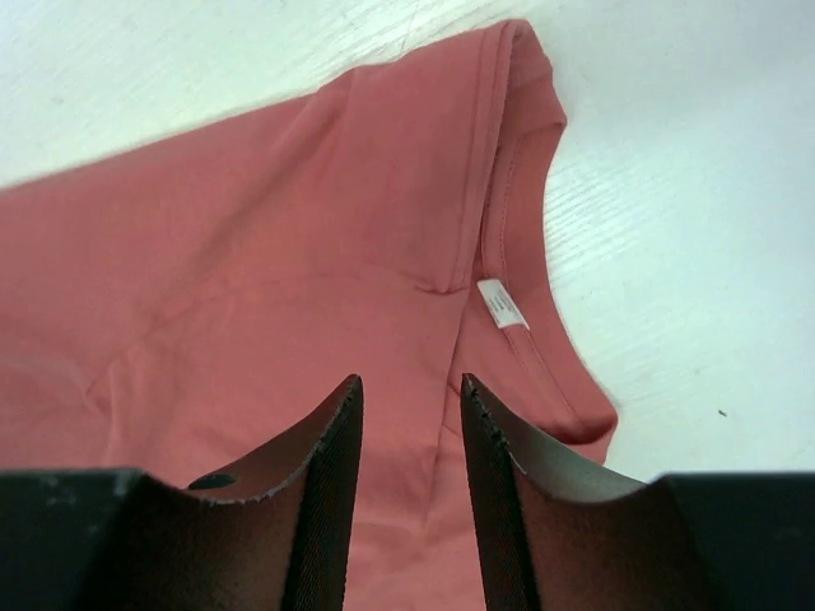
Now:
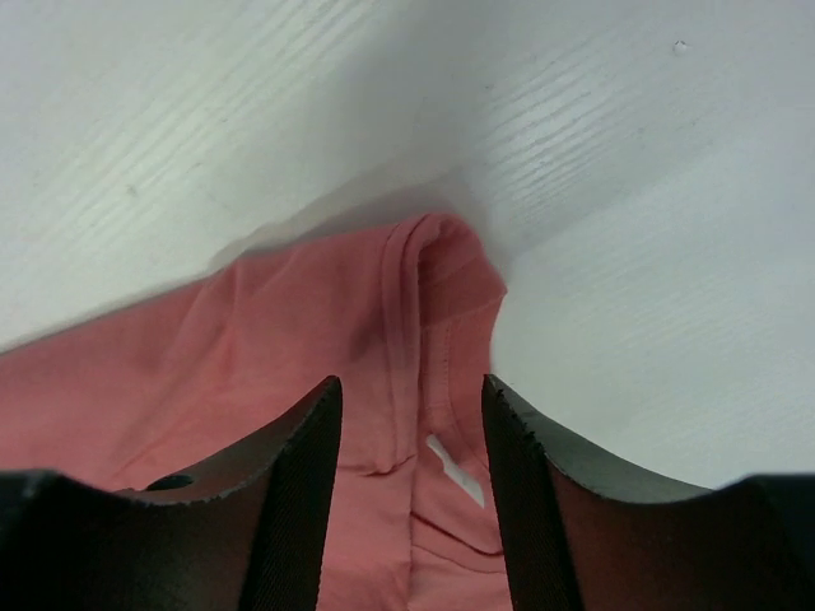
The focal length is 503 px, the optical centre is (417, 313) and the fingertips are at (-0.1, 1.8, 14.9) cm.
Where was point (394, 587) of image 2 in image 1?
[418, 469]
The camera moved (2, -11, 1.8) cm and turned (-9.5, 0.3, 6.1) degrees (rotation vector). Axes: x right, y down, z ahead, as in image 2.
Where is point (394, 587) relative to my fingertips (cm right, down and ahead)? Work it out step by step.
Match in image 1: (418, 469)
Lens distortion: small
Corrected for the turn = (418, 469) rotated by (9.5, -0.3, -6.1) degrees = (427, 381)
Shift in y = 381 - 587 = -206 px
Pixels from centre = 381 - 313 = 68 px
Depth = (focal length × move down - pixels from centre × move ahead) / shift = (503 × (-11) - 68 × 1.8) / (-206) = (-5533 - 122.4) / (-206) = -5655.4 / (-206) = 27.5 cm
Right of the camera ≈ -1.3 cm
Down from the camera ≈ 15.2 cm
From the fingertips = (right, down, depth) - fingertips = (-1.3, 15.2, 27.5) - (-0.1, 1.8, 14.9) = (-1.2, 13.4, 12.6) cm
Is that point where the fingertips would close? no
